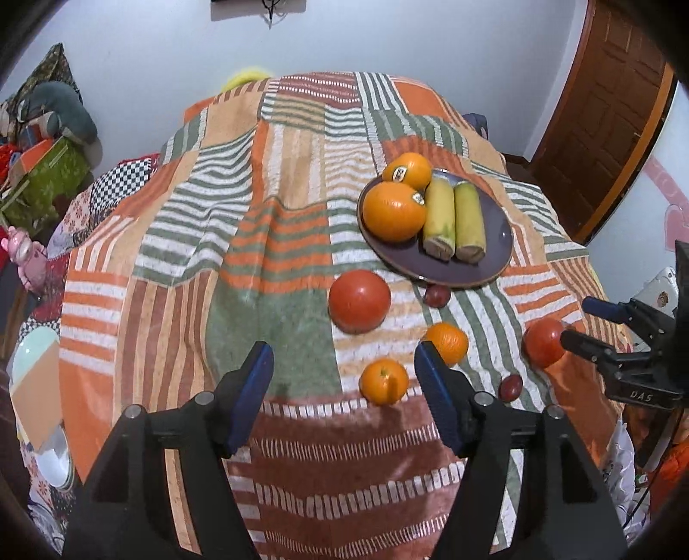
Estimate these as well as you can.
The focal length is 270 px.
- How far do you reckon the dark plate at (495, 254) is from the spot at pixel (521, 308)? I need it in mm. Tell me briefly.
- Close to 68mm.
- Give me the depth of the blanket at (267, 241). I need it in mm. Tell me briefly.
- Around 260mm.
